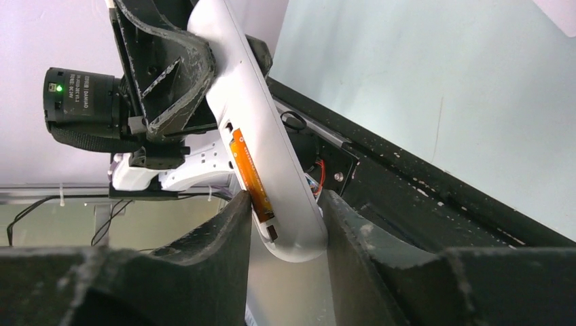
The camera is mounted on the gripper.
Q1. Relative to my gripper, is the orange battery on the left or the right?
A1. left

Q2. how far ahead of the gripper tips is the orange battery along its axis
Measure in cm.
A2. about 0.8 centimeters

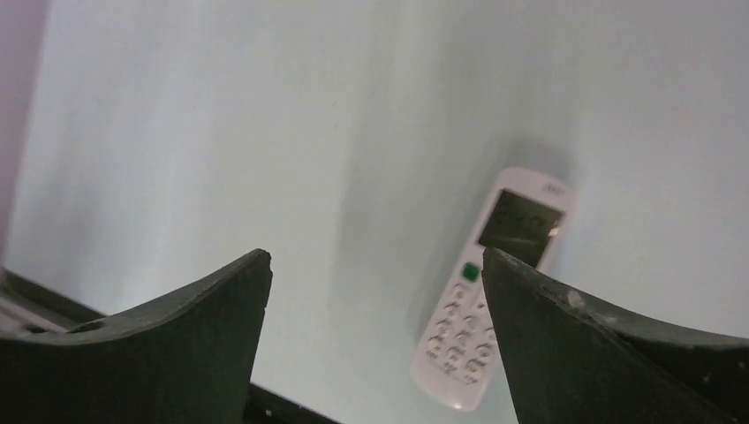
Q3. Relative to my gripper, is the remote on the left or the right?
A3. right

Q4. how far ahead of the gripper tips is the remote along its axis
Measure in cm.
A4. about 4.8 centimeters

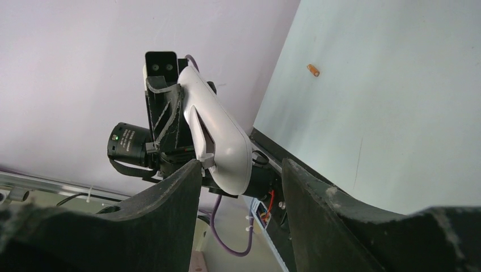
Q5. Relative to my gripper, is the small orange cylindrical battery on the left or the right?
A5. right

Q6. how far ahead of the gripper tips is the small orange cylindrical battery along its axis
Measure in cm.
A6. about 32.3 centimeters

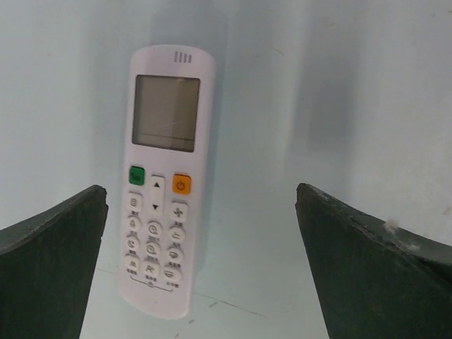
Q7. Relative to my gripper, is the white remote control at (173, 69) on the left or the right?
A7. left

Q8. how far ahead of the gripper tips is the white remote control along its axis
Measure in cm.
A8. about 5.2 centimeters

